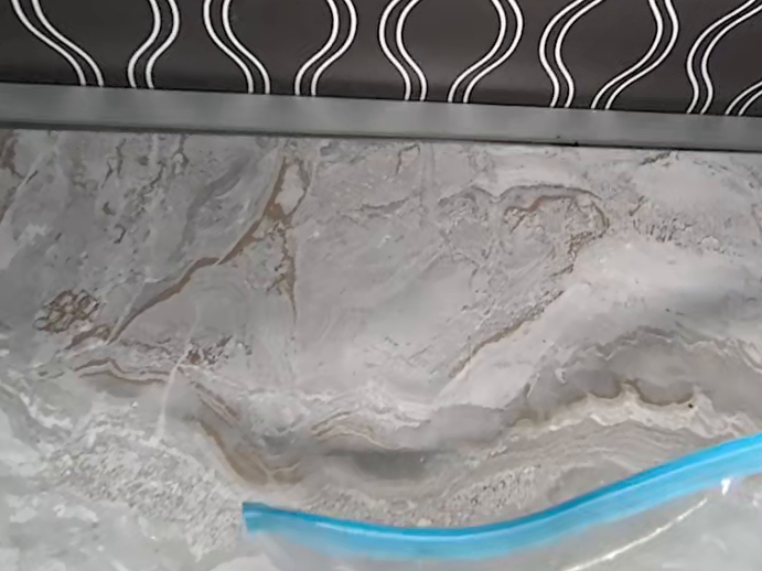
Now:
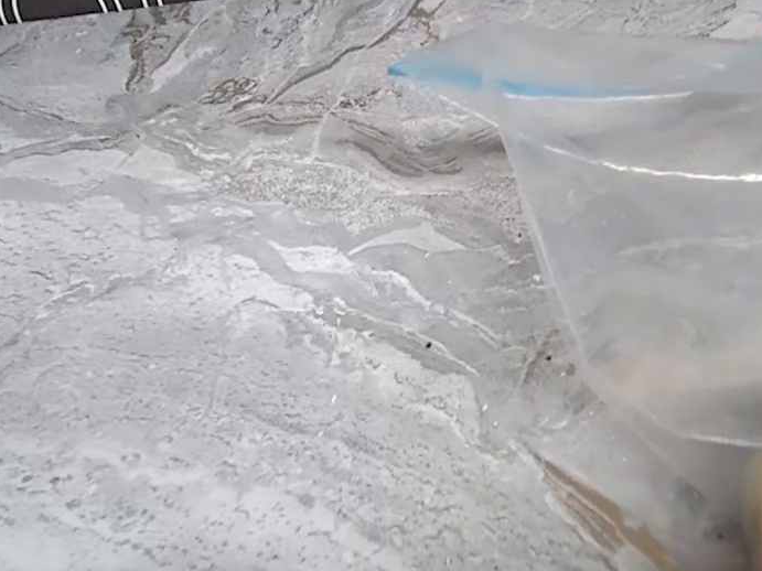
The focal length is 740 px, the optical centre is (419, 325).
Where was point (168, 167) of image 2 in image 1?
[2, 432]
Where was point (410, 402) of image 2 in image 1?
out of view
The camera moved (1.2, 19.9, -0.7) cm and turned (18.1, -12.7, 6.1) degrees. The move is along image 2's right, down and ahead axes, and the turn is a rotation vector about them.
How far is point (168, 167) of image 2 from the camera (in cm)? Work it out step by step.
Match in image 1: (2, 432)
Lens distortion: small, but non-square pixels can throw off triangulation
Depth ≈ 28.7 cm
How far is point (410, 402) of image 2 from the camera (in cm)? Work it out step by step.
Match in image 1: out of view, so can't triangulate
Depth ≈ 20.6 cm
